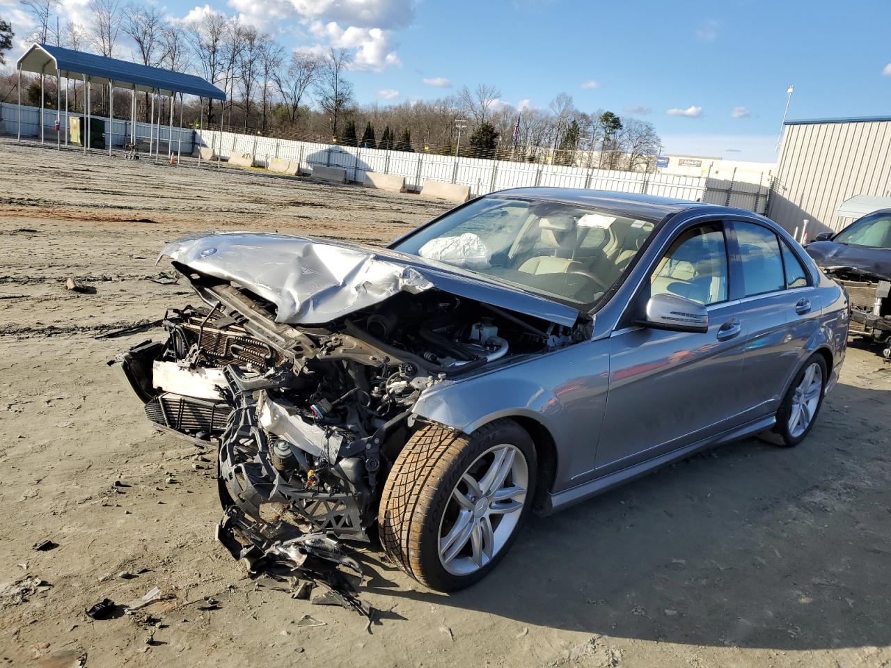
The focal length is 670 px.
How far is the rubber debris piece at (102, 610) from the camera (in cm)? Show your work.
Opposite edges: (88, 617), (114, 603)
Physical size ≈ 12.0 cm
Size in pixels = sqrt((114 - 88)^2 + (617 - 603)^2) = 30 px
Distance = focal length * physical size / size in pixels = 670 * 12.0 / 30 = 268.0 cm
